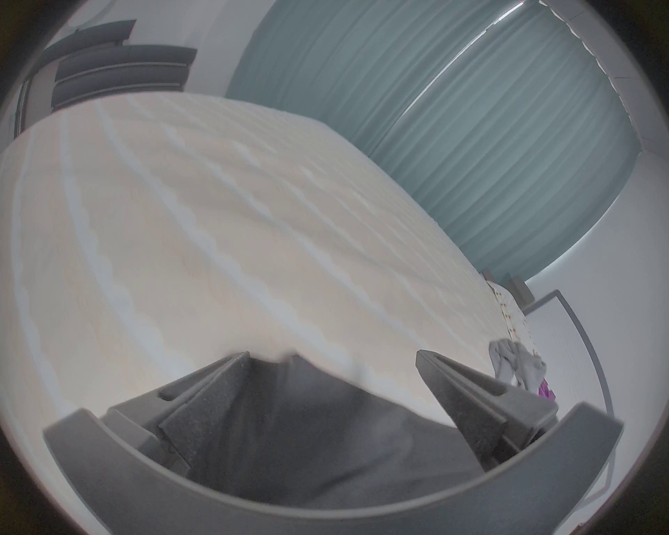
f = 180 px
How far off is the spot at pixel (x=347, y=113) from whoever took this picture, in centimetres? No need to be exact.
I'd say 108 centimetres.
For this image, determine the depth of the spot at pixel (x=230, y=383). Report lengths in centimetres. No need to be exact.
Close to 7 centimetres.
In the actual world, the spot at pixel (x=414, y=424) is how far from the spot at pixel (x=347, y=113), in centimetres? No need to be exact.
Estimated: 159 centimetres.
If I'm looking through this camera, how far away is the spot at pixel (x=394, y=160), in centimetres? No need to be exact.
I'd estimate 115 centimetres.
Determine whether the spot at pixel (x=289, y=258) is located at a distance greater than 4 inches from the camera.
yep
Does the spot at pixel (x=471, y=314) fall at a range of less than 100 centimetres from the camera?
yep
